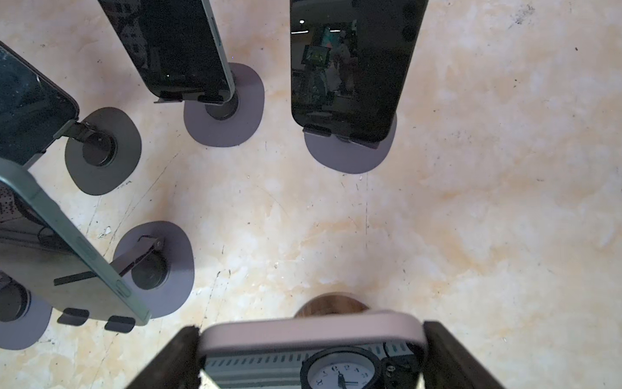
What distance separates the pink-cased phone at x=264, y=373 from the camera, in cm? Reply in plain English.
The depth of the pink-cased phone at x=264, y=373 is 9.4 cm.
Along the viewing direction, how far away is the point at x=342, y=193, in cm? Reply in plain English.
The camera is separated from the point at x=342, y=193 by 26.2 cm.
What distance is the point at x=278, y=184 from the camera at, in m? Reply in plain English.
From the viewpoint of this photo, the point at x=278, y=184 is 0.271 m away.
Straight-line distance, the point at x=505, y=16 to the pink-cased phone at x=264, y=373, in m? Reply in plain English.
The distance separating the point at x=505, y=16 and the pink-cased phone at x=264, y=373 is roughly 0.328 m.
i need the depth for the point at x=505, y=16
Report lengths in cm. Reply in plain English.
The point at x=505, y=16 sits 25.9 cm from the camera.
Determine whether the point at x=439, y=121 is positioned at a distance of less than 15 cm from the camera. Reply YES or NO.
NO
